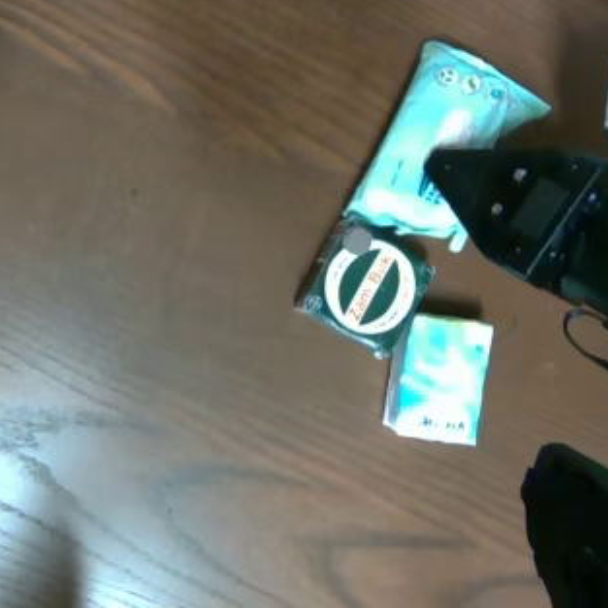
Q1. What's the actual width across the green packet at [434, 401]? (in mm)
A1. about 55mm

